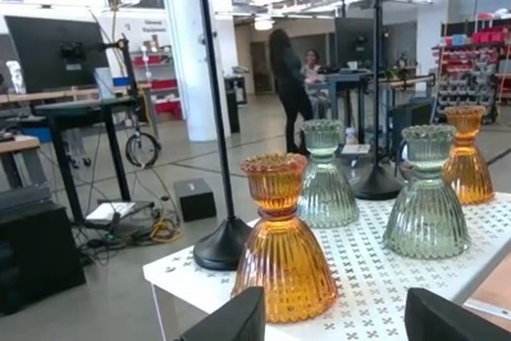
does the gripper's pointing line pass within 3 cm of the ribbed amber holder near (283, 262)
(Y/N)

N

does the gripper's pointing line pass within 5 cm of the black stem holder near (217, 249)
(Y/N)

N

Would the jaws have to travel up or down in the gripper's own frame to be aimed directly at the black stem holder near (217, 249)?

down

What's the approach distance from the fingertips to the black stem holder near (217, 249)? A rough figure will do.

~21 cm

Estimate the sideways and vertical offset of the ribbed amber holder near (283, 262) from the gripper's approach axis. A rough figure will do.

2 cm left, then 5 cm down

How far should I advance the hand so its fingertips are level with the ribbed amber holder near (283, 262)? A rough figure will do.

~13 cm

